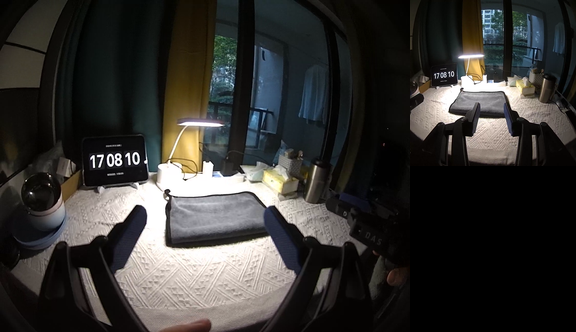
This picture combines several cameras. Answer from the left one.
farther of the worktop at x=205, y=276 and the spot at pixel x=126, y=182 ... spot at pixel x=126, y=182
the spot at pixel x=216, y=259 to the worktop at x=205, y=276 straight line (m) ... 0.051
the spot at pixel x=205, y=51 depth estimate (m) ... 0.457
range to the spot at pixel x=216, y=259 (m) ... 0.288
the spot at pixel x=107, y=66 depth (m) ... 0.415
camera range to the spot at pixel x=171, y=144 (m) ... 0.593
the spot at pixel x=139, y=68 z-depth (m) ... 0.451
